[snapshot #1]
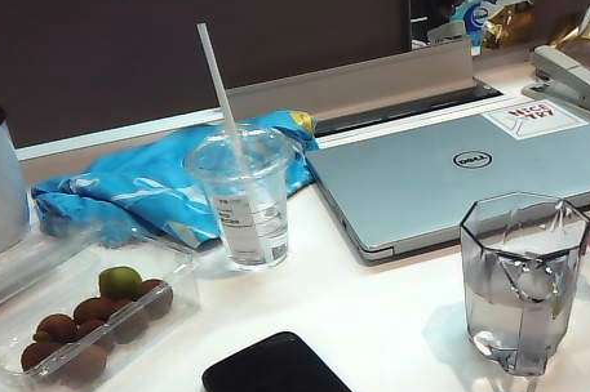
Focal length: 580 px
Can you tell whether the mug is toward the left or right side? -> Right
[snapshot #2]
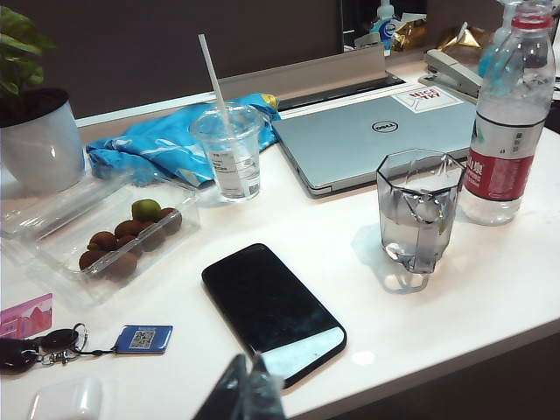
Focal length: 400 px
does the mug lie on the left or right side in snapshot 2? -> Right
